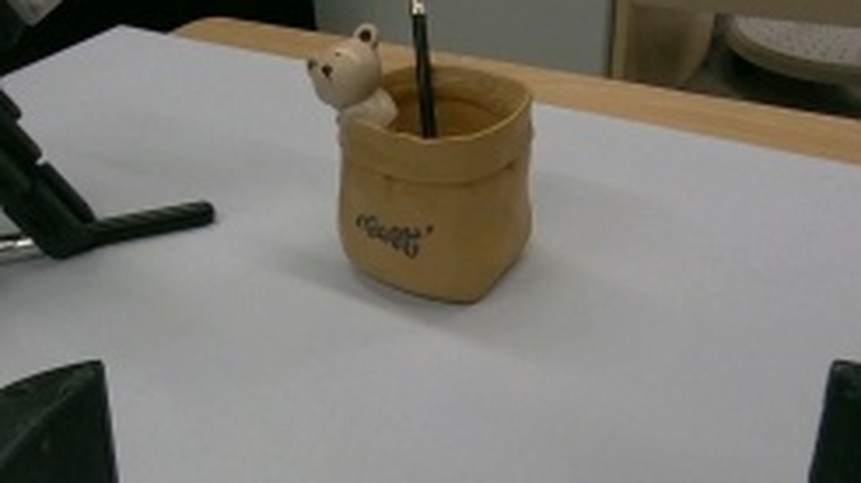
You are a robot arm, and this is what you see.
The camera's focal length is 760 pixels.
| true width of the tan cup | 7.6 centimetres |
